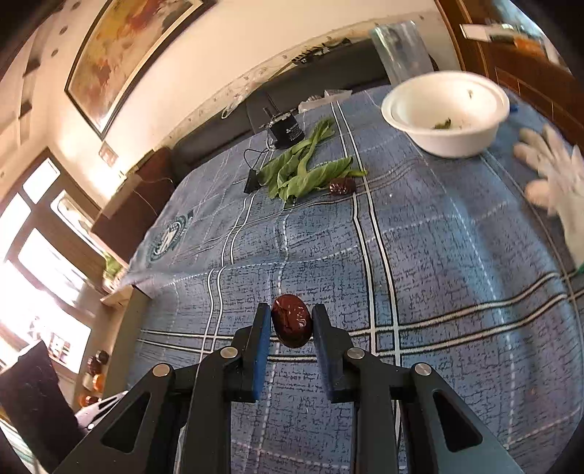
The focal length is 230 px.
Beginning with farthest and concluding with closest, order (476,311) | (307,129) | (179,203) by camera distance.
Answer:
1. (179,203)
2. (307,129)
3. (476,311)

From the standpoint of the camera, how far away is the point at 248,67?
41.31 inches

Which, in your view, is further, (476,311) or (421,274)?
(421,274)

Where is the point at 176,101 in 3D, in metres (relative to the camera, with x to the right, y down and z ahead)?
(-0.866, -1.167, 1.287)

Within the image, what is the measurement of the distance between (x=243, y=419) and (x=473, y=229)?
21.5 centimetres

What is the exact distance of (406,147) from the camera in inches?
8.10

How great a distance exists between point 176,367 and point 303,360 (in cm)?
14.3

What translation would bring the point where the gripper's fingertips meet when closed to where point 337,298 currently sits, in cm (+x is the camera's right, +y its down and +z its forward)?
(3.3, -0.4, 2.3)

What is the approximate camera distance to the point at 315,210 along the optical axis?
0.725ft

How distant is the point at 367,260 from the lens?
0.517 ft

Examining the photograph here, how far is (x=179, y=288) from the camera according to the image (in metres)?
0.25

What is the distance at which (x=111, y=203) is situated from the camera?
1.21 metres

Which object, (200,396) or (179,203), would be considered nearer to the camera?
(200,396)

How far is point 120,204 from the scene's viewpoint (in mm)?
1265

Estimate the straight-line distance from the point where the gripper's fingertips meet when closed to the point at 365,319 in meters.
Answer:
0.05

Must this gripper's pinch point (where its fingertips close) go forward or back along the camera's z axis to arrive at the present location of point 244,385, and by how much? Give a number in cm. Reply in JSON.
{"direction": "back", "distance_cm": 6.3}

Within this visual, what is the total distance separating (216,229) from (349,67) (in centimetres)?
107.3

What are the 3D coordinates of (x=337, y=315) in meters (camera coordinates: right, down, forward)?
(0.033, 0.043, 0.145)

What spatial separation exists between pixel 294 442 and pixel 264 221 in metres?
0.22

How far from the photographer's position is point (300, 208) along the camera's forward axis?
0.778 feet

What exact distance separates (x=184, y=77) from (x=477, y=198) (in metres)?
1.81

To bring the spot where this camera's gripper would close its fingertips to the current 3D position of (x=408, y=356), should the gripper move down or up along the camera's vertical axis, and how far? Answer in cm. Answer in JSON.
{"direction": "down", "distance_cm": 2.3}

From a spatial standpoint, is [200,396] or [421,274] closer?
[200,396]

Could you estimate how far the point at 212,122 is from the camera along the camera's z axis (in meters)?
1.23

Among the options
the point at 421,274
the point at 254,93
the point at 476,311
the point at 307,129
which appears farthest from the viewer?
the point at 254,93

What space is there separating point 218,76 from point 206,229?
1.43 metres

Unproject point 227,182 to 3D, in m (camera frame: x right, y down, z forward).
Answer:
(-0.124, -0.141, 0.425)
